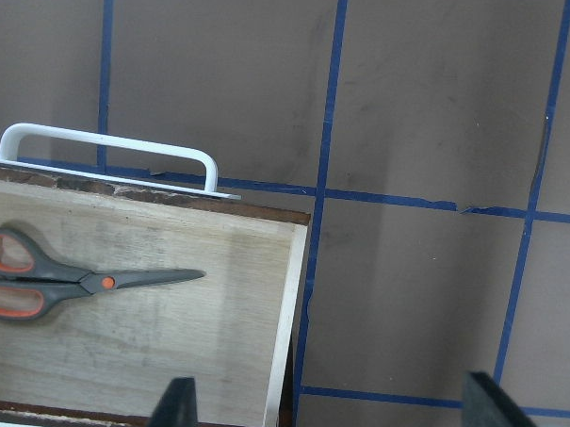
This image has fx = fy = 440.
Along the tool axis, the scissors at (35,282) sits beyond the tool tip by 19.7 cm.
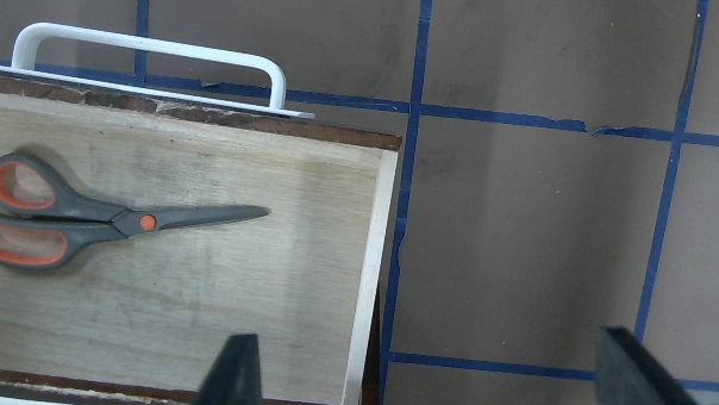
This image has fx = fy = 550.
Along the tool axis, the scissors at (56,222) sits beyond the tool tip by 19.9 cm.
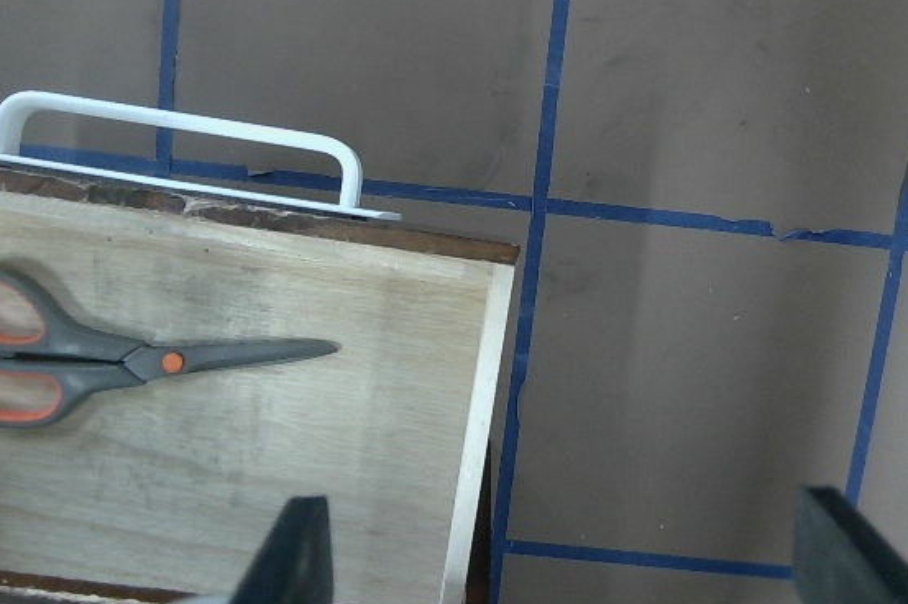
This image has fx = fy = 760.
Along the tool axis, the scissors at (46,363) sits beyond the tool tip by 19.8 cm.
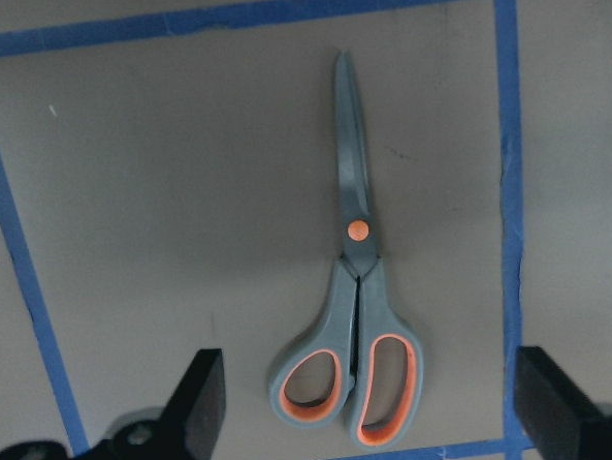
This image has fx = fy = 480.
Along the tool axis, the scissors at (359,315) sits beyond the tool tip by 6.5 cm.
